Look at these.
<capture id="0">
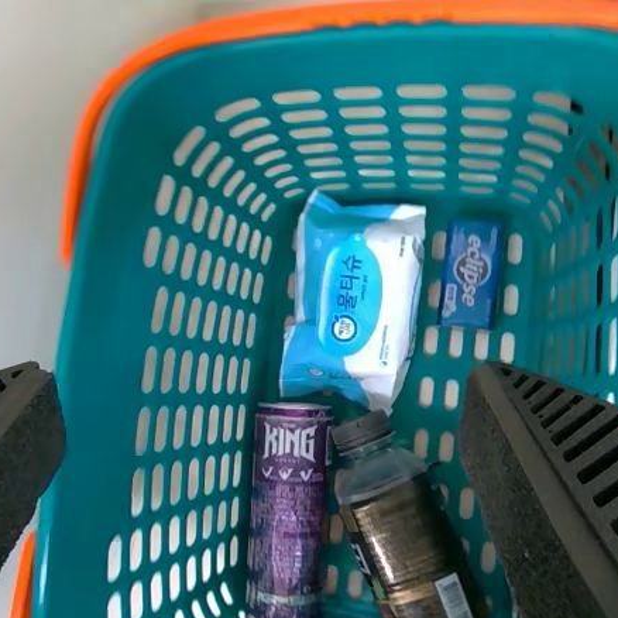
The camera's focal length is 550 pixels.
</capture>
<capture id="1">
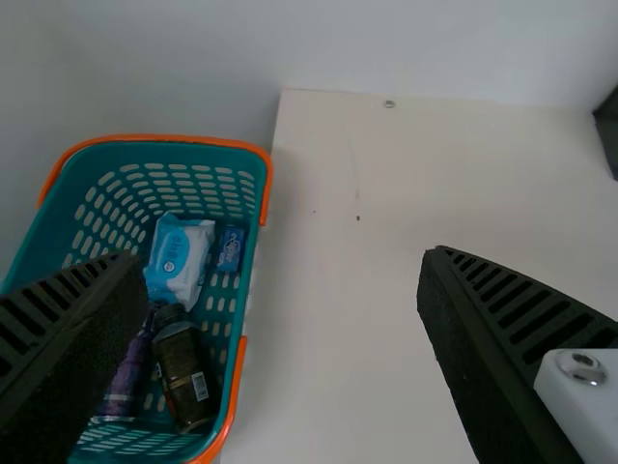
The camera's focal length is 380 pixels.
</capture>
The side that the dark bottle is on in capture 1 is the left.
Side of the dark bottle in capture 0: right.
